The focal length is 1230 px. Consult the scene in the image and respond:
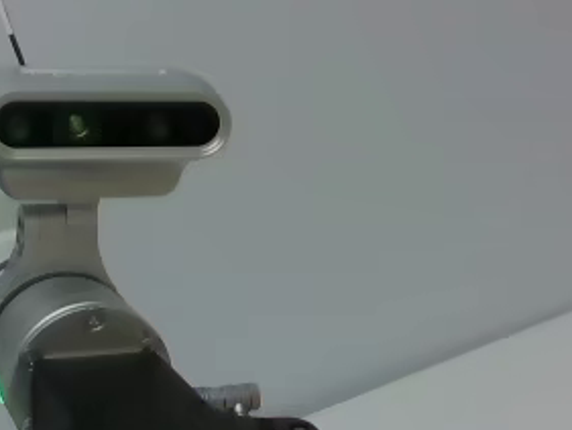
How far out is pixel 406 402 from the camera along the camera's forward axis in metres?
0.863

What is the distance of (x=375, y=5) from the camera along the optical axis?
89.4 cm

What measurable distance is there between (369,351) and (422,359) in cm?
4.2

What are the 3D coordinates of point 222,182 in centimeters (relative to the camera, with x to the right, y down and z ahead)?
(-4.5, -2.3, 88.3)

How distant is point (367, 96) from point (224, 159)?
114mm

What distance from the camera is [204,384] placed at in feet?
2.936

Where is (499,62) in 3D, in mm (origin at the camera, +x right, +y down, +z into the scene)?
(155, -111, 920)

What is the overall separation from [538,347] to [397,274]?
0.367 ft

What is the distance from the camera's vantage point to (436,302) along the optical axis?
930 mm

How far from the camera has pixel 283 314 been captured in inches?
35.59

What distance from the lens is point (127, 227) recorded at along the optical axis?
2.857 feet

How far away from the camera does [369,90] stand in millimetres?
900

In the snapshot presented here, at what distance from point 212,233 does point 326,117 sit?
0.118 meters

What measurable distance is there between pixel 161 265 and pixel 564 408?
0.294 m

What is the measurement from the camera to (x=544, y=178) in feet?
3.078

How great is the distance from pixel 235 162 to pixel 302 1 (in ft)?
0.404

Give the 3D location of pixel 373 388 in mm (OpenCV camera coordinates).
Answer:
(65, 129, 925)

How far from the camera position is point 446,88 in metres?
0.914
